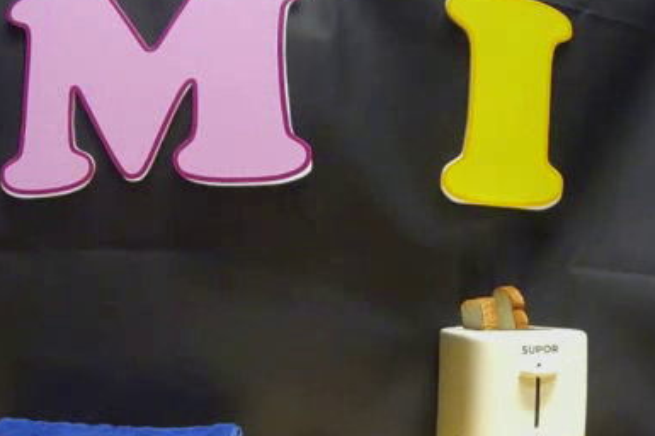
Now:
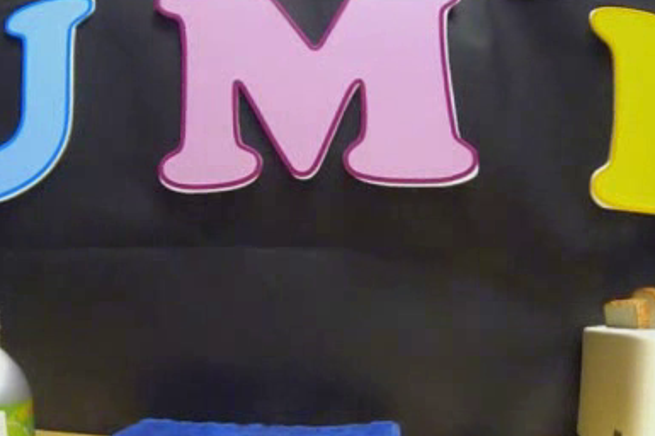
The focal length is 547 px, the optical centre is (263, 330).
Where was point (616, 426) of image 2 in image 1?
[458, 433]
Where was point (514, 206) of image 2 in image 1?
[358, 203]
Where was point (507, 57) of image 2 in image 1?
[353, 48]
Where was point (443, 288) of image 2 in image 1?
[278, 289]
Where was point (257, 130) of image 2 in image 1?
[91, 134]
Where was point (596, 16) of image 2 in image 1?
[454, 1]
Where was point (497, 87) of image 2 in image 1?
[340, 80]
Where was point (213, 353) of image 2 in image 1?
[55, 355]
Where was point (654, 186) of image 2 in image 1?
[515, 179]
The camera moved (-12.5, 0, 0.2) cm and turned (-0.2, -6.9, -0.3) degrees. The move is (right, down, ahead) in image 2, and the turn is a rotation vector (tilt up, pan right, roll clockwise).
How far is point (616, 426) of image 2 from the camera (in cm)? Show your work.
Match in image 1: (458, 433)
Lens distortion: too large to triangulate
Estimated depth ≈ 51.9 cm
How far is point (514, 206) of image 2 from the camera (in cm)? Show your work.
Match in image 1: (358, 203)
Lens distortion: too large to triangulate
Estimated depth ≈ 60.7 cm
